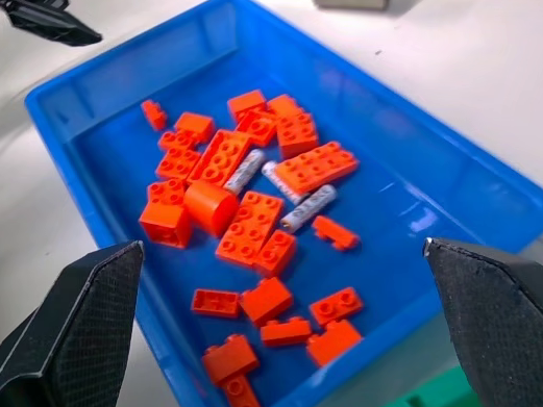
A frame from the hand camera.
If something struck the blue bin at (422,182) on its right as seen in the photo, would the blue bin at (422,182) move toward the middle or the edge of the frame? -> The middle.
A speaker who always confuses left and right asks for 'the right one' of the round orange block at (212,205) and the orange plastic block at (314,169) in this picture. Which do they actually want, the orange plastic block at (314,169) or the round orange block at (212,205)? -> The round orange block.
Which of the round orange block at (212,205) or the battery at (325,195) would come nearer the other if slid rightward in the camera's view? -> The round orange block.
